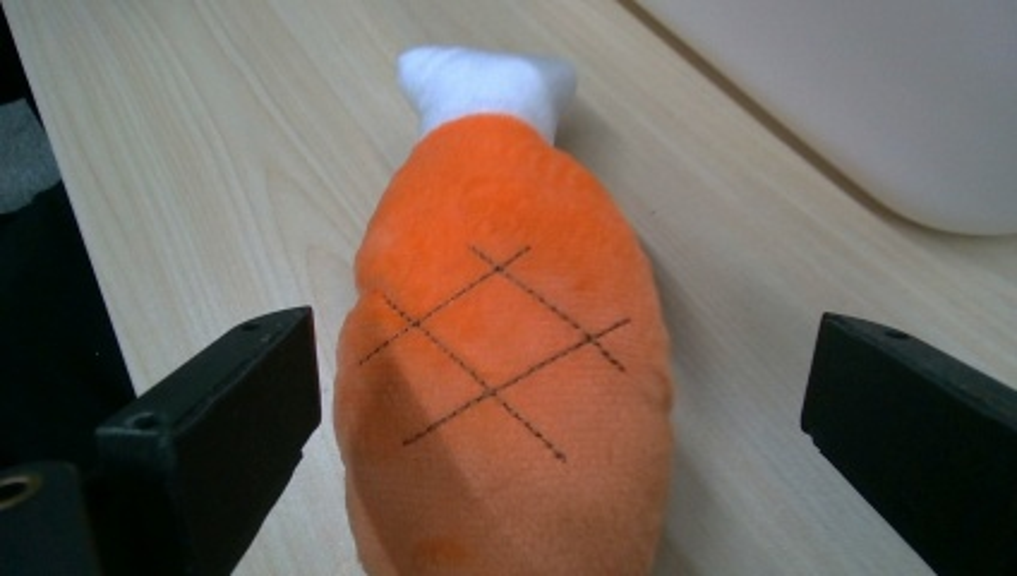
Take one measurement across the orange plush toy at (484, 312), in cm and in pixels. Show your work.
Physical size ≈ 6.5 cm
Endpoints: (351, 312), (658, 312)
Size in the image = 658 - 351 = 307 px
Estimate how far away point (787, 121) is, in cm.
16.0
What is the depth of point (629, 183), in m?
0.17
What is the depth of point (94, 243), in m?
0.19
